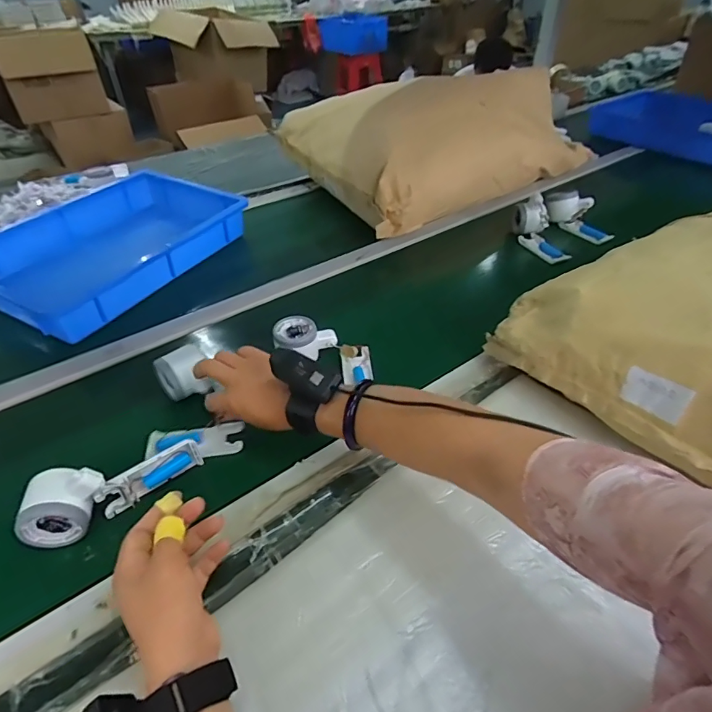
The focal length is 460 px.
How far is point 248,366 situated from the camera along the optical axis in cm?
50.7

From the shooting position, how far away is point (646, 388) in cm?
46.7

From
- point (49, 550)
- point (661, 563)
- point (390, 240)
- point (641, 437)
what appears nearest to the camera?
point (661, 563)

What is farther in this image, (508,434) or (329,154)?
(329,154)

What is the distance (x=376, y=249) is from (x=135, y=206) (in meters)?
0.516

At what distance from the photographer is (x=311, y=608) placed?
0.396m

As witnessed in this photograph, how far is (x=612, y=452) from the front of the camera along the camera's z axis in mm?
291

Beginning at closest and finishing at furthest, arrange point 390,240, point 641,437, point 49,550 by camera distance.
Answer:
point 49,550 → point 641,437 → point 390,240

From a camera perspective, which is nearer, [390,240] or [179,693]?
[179,693]

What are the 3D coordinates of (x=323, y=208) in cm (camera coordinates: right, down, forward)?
(-7.5, -34.1, 106.8)

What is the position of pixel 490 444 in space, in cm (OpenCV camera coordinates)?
(9.7, 6.4, 33.4)

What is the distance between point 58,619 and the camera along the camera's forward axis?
0.396 metres

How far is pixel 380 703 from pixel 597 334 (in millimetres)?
404

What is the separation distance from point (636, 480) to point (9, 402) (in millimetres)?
645

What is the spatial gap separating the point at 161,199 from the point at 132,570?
850mm

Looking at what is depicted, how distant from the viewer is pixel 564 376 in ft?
1.740

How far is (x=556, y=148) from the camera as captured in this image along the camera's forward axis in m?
1.018

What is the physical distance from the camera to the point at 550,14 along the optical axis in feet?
4.295

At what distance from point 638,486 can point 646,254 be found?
378 millimetres

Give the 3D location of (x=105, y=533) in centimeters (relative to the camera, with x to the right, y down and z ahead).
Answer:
(-24.8, 17.6, 45.8)

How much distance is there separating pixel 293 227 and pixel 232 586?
0.828 metres

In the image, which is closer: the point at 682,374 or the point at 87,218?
the point at 682,374

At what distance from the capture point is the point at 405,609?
40.2 cm
